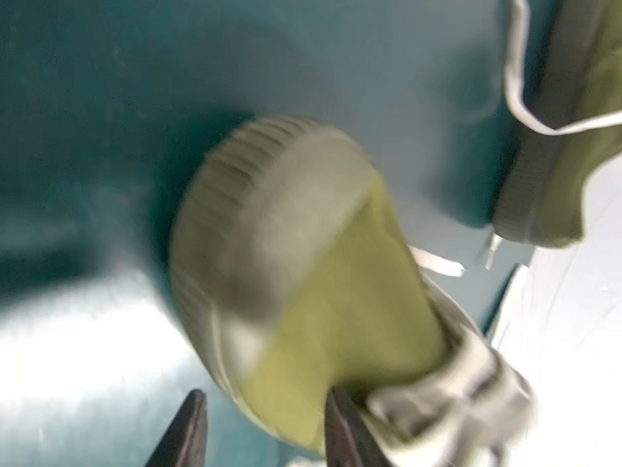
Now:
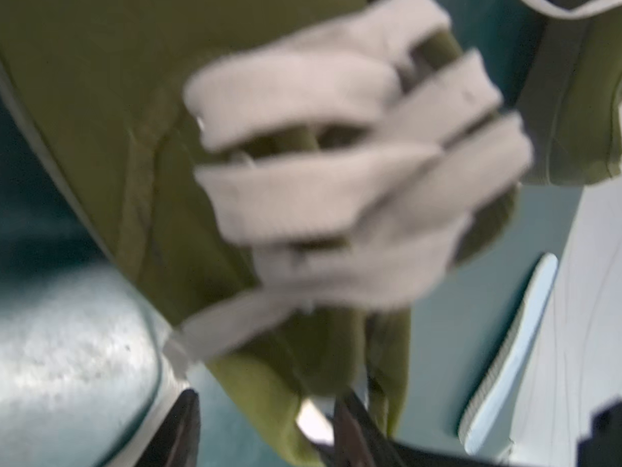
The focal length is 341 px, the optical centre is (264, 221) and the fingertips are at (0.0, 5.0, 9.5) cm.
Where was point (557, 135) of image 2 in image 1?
[536, 215]
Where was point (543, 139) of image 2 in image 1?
[524, 219]
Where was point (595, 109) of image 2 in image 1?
[565, 202]
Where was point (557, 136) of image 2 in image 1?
[536, 216]
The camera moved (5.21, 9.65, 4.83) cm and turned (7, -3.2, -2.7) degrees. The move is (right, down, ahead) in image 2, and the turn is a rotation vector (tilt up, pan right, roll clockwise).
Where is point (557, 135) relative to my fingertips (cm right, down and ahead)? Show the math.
Same point in image 1: (536, 215)
Lens distortion: small
With the camera's turn undone = (536, 215) rotated by (-7, 3.2, 2.7) degrees = (570, 272)
Disparity in y = 272 - 135 = 137 px
Pixels from centre = 272 - 221 = 51 px
Depth = (focal length * move down - pixels from centre * move ahead) / disparity = (341 * 9.65 - 51 * 4.83) / 137 = (3290.65 - 246.33) / 137 = 3044.32 / 137 = 22.2 cm
Right of the camera ~ 19.2 cm
Down from the camera ~ -5.2 cm
Offset = (right, down, depth) - fingertips = (19.2, -5.2, 22.2) - (0.0, 5.0, 9.5) = (19.2, -10.2, 12.7) cm
Between the fingers? no
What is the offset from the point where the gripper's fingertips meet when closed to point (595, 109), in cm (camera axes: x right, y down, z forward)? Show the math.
Same point in image 1: (565, 202)
Lens distortion: small
With the camera's turn undone = (565, 202) rotated by (-7, 3.2, 2.7) degrees = (601, 259)
Disparity in y = 259 - 109 = 150 px
Pixels from centre = 259 - 221 = 38 px
Depth = (focal length * move down - pixels from centre * move ahead) / disparity = (341 * 9.65 - 38 * 4.83) / 150 = (3290.65 - 183.54) / 150 = 3107.11 / 150 = 20.7 cm
Right of the camera ~ 20.2 cm
Down from the camera ~ -6.3 cm
Offset = (right, down, depth) - fingertips = (20.2, -6.3, 20.7) - (0.0, 5.0, 9.5) = (20.2, -11.3, 11.2) cm
Between the fingers? no
